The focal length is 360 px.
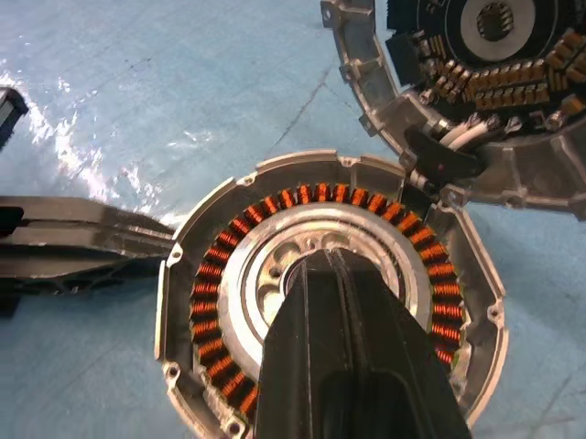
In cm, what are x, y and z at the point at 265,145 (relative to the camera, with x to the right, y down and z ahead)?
(-1.1, -3.7, 18.2)

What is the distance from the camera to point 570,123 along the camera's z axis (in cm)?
7.8

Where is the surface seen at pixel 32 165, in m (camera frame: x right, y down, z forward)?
(-0.134, -0.029, 0.191)

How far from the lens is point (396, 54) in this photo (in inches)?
4.03

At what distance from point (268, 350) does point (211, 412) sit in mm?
41

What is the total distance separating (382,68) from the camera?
10.7cm

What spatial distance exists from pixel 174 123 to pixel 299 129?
2.71 inches

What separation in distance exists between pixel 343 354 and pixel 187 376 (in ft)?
0.180

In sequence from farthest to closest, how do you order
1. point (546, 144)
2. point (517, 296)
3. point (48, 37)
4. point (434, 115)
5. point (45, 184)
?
point (48, 37), point (45, 184), point (517, 296), point (434, 115), point (546, 144)

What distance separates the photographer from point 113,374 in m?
0.129

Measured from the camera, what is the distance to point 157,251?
0.407 feet

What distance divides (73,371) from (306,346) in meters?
0.109

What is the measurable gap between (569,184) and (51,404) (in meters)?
0.168

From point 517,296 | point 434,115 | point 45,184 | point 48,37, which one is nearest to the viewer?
point 434,115

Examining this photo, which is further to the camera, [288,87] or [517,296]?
[288,87]

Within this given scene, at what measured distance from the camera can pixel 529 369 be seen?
118 millimetres

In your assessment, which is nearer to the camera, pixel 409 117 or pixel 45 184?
pixel 409 117

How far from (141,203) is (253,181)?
71 mm

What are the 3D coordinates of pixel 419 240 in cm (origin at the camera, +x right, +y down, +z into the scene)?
(4.1, 0.6, 11.3)

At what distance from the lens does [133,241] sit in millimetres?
123

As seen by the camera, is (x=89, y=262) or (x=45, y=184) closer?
(x=89, y=262)

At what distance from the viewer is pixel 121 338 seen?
13.5 cm

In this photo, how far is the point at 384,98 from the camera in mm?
112
